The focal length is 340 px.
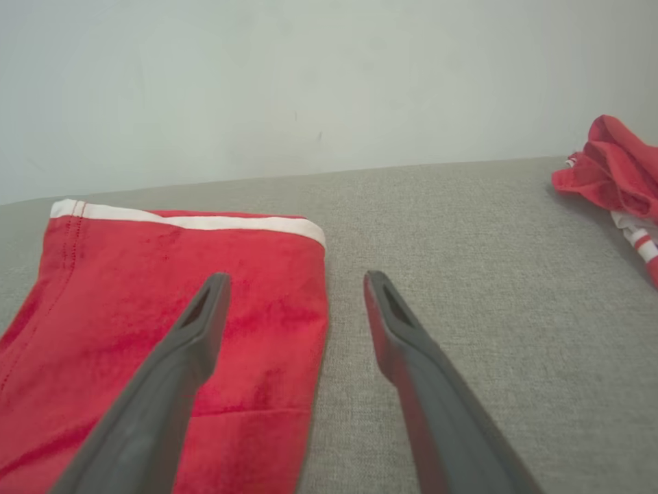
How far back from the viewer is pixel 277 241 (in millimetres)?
192

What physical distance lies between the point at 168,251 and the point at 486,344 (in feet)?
0.584

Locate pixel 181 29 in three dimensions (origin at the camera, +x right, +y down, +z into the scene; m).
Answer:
(-0.213, -0.315, 0.493)

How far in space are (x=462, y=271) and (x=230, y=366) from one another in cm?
15.3

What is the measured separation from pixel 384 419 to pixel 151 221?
165 millimetres

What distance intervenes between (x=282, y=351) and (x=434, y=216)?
175 mm

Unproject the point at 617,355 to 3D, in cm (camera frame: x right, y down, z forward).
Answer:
(13.8, 5.2, 16.1)

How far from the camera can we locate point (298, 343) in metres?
0.164

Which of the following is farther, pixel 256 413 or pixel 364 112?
pixel 364 112

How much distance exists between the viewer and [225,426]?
127 millimetres

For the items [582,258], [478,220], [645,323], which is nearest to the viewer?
[645,323]

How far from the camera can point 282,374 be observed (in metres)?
0.148

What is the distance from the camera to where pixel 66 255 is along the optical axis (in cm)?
18.3

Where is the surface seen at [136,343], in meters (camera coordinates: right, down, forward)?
(-0.097, 0.048, 0.160)

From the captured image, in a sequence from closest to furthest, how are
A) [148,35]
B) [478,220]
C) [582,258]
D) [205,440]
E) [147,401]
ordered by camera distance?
1. [147,401]
2. [205,440]
3. [582,258]
4. [478,220]
5. [148,35]

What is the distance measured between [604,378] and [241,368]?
16.6 cm

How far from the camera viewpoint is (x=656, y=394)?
0.144 meters

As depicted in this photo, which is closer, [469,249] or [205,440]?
[205,440]

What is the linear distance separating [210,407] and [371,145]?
19.11 inches

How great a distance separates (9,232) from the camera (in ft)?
1.140

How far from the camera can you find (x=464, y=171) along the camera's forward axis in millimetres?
353

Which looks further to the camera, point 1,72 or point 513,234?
point 1,72

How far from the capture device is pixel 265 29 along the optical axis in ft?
1.587
